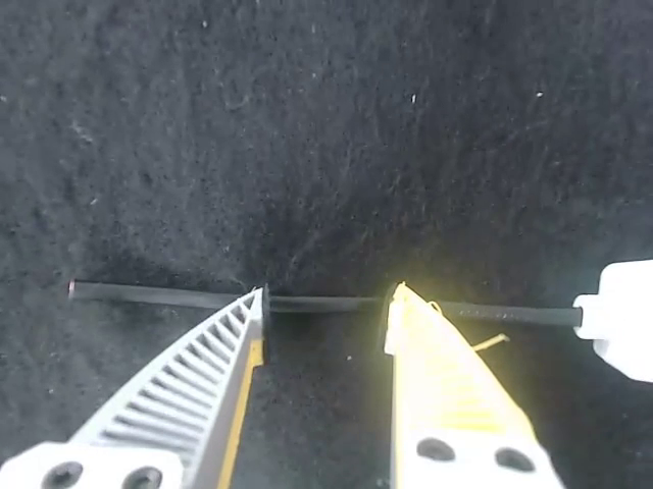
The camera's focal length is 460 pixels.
Q1. Depth to the socket located at <622, 315>, please. (Unit: m) Format: JSON
A1. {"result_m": 0.114}

Q2. Depth to the surface at <74, 422>, please. (Unit: m) Format: JSON
A2. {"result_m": 0.124}

Q3. Depth to the surface at <571, 176>, please. (Unit: m) Format: JSON
A3. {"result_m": 0.122}

Q4. Depth to the surface at <377, 309>, please. (Unit: m) Format: JSON
A4. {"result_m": 0.124}

Q5. Depth to the surface at <325, 245>, please. (Unit: m) Format: JSON
A5. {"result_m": 0.121}

Q6. Depth to the surface at <134, 158>, please. (Unit: m) Format: JSON
A6. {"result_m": 0.116}

Q7. Work out how far the surface at <36, 423> is from the camera's viewpoint. (Unit: m) Format: JSON
A7. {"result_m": 0.124}

